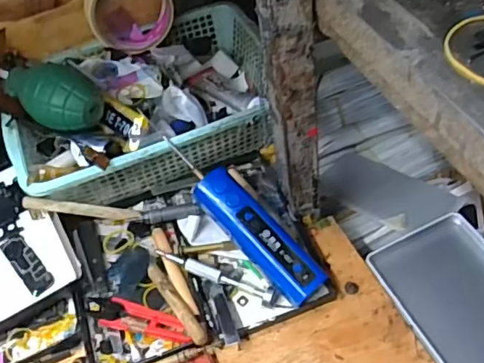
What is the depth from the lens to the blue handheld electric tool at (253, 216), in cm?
45.7
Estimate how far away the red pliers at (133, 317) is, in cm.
44.8
